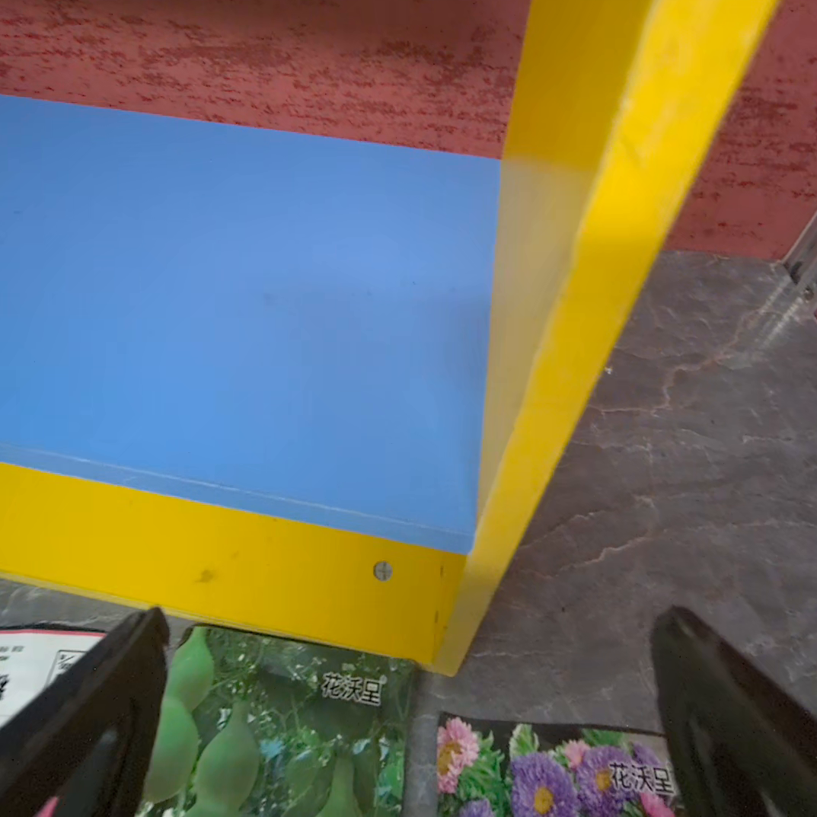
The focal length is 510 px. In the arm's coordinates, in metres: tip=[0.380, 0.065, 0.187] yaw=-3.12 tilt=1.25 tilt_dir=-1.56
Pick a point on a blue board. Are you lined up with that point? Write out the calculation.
Blue board: pixel (178, 307)
Going straight down, the gripper lands at: (393, 788)
Offset right in the picture ≈ -0.084 m
Offset up in the picture ≈ 0.114 m
Picture right, in the arm's axes = (cos(yaw), sin(yaw)) = (cos(-3.12), sin(-3.12)) = (-1.000, -0.022)
Picture up, in the arm's axes = (-sin(yaw), cos(yaw)) = (0.022, -1.000)
Move = offset right × picture right + offset up × picture up = -0.084 × (-1.000, -0.022) + 0.114 × (0.022, -1.000) = (0.087, -0.112) m
New position = tip + move = (0.380, 0.065) + (0.087, -0.112) = (0.467, -0.047) m
Distance to move = √(0.087² + (-0.112)²) = 0.142 m
Lined up (within 0.02 m)? 0.142 ≥ 0.02, so no
